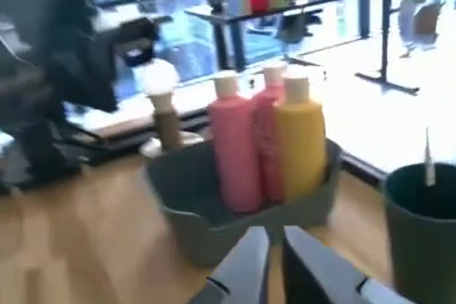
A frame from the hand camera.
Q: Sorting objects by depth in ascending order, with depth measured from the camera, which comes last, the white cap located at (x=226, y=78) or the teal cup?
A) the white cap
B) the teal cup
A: A)
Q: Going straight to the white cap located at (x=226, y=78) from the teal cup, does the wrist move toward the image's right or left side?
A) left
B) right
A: A)
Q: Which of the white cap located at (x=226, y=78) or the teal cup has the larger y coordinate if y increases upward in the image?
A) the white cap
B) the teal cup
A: A)
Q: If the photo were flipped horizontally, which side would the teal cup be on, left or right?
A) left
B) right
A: A)
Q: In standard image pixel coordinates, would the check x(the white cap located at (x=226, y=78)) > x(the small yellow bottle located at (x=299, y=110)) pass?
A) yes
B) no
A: B)
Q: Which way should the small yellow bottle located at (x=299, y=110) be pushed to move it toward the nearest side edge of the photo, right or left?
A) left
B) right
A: B)
